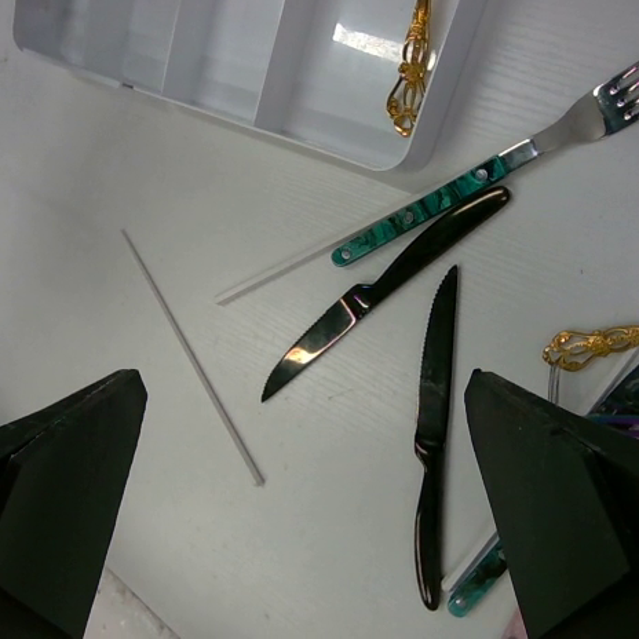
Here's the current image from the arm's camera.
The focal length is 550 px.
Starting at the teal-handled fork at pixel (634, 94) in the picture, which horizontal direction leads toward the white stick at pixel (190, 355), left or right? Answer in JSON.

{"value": "left"}

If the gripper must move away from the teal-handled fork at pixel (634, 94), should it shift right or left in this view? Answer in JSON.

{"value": "left"}

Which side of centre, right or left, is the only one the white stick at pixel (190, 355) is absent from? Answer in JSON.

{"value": "right"}

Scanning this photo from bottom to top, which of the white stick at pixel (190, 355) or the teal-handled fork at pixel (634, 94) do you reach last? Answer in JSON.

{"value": "the teal-handled fork"}

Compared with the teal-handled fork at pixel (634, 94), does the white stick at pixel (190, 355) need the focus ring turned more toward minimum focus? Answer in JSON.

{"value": "no"}

